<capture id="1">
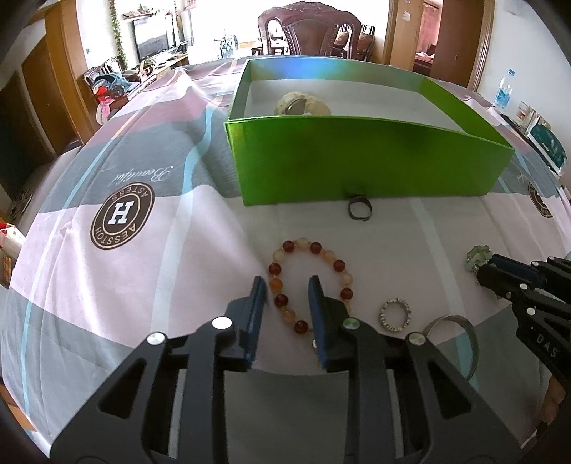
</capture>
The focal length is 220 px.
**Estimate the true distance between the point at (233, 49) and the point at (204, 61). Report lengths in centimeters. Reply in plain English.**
The estimated distance from the point at (204, 61) to the point at (233, 49) is 77 centimetres.

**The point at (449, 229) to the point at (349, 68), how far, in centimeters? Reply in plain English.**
Going straight from the point at (449, 229) to the point at (349, 68) covers 25 centimetres.

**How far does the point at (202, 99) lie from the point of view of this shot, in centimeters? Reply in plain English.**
The point at (202, 99) appears at a camera distance of 31 centimetres.

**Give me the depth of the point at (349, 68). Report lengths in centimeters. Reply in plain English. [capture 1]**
The distance from the camera to the point at (349, 68) is 24 centimetres.

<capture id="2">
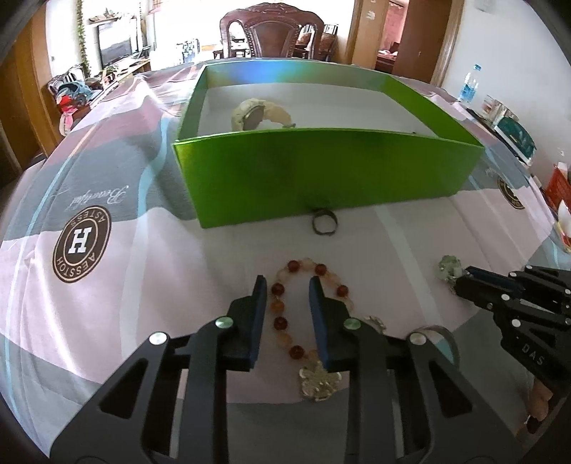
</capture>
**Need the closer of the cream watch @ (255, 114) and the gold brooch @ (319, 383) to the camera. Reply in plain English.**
Of the cream watch @ (255, 114) and the gold brooch @ (319, 383), the lower depth value goes to the gold brooch.

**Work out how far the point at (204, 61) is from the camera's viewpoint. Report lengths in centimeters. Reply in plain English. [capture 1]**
Along the camera's viewing axis, the point at (204, 61) is 333 centimetres out.

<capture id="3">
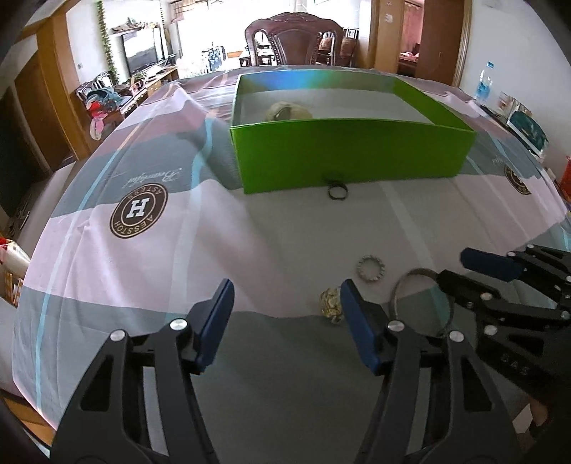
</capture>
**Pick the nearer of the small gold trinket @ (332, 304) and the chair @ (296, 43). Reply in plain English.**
In this photo, of the small gold trinket @ (332, 304) and the chair @ (296, 43), the one closer to the camera is the small gold trinket.

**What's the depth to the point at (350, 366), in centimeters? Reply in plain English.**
The photo places the point at (350, 366) at a depth of 11 centimetres.

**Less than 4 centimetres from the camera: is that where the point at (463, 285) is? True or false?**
false

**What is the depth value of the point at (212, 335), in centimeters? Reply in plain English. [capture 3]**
The estimated depth of the point at (212, 335) from the camera is 8 centimetres.

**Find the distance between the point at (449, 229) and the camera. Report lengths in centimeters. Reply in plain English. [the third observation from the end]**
As far as I can tell, the point at (449, 229) is 15 centimetres from the camera.

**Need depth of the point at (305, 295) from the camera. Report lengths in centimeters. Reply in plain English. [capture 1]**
In camera coordinates, the point at (305, 295) has a depth of 13 centimetres.

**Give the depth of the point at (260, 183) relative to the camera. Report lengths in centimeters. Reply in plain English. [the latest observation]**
The depth of the point at (260, 183) is 20 centimetres.

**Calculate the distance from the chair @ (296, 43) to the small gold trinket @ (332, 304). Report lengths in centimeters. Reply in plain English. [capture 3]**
The estimated distance from the small gold trinket @ (332, 304) to the chair @ (296, 43) is 107 centimetres.

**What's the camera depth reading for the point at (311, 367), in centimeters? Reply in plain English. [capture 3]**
The point at (311, 367) appears at a camera distance of 12 centimetres.

